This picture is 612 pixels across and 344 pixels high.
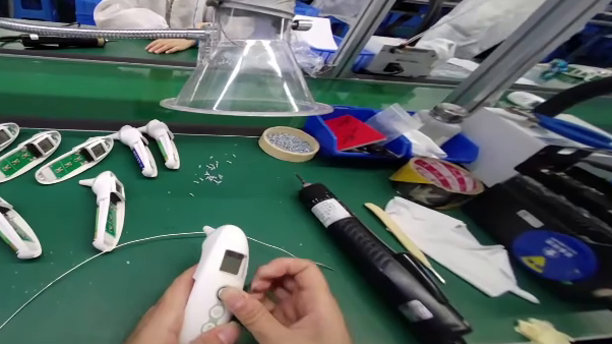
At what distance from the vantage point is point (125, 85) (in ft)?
2.69

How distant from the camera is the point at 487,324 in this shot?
17.13 inches

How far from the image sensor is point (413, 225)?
47.2 centimetres

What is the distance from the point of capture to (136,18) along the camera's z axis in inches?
30.22

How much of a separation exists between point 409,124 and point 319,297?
410 mm

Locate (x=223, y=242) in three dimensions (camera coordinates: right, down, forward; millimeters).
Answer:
(-60, 71, 247)

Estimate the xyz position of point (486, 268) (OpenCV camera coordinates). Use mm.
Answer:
(167, 128, 452)

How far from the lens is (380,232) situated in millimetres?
448

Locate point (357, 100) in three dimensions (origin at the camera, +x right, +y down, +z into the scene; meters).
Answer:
(0.145, -0.297, 1.114)

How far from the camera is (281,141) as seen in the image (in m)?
0.52

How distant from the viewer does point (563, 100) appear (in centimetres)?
63.4

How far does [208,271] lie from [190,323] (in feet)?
0.14

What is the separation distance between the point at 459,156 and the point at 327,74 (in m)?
0.44

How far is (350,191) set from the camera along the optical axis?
0.49 m

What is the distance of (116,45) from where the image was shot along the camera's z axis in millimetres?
682
